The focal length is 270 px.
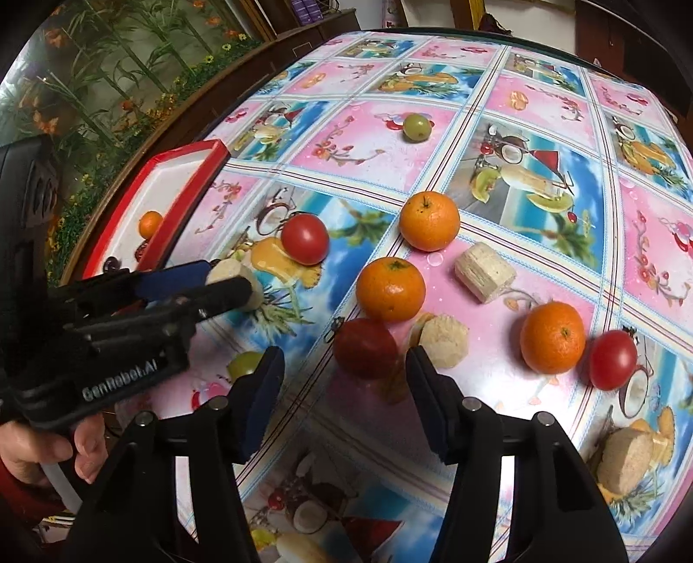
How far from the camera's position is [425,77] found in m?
0.252

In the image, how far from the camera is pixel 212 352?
179 mm

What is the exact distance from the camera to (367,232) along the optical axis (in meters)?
0.178

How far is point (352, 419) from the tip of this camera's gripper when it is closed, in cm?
3.6

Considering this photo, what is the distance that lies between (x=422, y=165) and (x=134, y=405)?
0.340 metres

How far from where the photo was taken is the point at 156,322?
87 millimetres

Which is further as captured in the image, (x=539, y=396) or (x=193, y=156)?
(x=193, y=156)

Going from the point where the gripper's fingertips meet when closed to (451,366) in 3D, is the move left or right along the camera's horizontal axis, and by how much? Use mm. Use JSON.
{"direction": "right", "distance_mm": 50}

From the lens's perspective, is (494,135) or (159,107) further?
(159,107)

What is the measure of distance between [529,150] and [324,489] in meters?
0.287

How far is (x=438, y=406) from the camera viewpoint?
0.073 meters

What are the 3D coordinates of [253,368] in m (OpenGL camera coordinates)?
(-0.051, -0.047, -0.140)

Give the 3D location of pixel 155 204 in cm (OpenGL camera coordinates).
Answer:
(-27.5, 11.9, -30.5)

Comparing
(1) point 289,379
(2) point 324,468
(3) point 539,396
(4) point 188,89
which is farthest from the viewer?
(4) point 188,89

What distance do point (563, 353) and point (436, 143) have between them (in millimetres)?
187

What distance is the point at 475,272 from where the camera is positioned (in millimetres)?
123

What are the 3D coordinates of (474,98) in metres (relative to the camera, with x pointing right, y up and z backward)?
(0.140, 0.201, -0.208)

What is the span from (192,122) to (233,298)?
112.9cm

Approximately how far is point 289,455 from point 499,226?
19.3 cm

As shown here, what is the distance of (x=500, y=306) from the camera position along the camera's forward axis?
0.131 metres

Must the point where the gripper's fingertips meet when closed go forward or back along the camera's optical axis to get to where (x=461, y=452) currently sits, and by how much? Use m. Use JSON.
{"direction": "back", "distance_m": 0.073}

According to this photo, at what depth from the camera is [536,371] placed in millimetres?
102

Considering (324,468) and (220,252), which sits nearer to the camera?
(324,468)

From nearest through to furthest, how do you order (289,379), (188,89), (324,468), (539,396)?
(539,396) < (324,468) < (289,379) < (188,89)

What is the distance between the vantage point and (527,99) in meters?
0.188

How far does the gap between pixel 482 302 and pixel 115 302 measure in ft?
0.723

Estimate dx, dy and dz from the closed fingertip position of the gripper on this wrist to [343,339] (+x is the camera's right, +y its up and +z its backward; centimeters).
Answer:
(-0.1, 1.1, 0.3)
